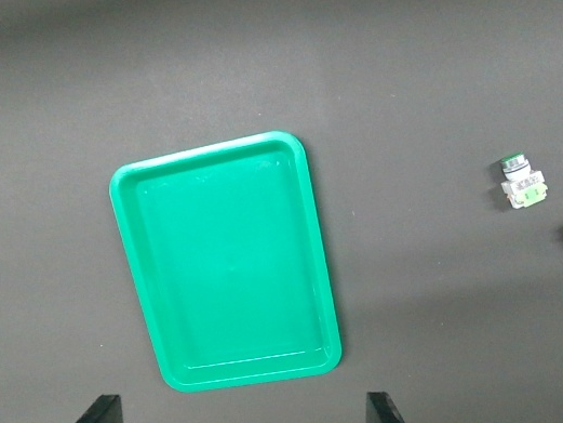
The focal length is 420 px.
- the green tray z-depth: 58.8cm
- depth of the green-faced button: 50.7cm
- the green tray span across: 26.3cm
